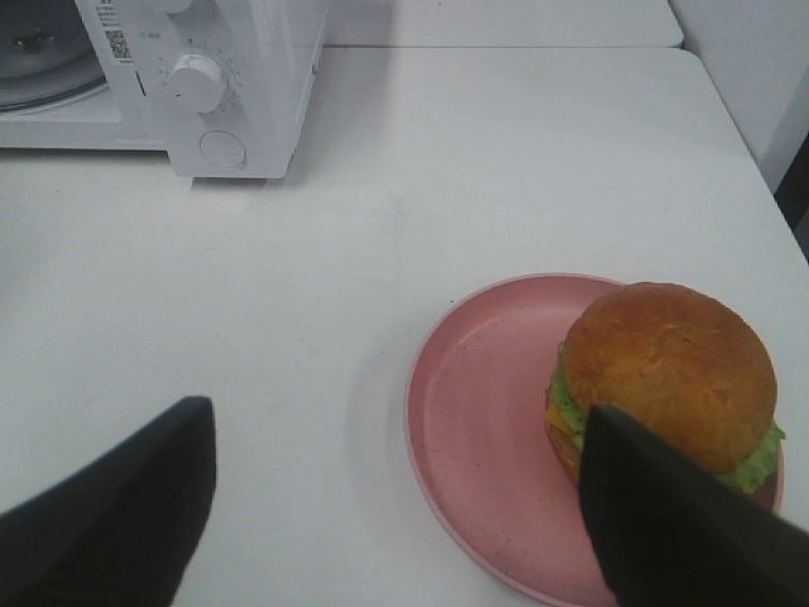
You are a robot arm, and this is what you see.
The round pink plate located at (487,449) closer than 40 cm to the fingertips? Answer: Yep.
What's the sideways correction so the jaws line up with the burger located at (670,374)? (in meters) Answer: Maybe 0.126 m right.
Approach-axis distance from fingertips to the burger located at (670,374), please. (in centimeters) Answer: Still 15.5 cm.
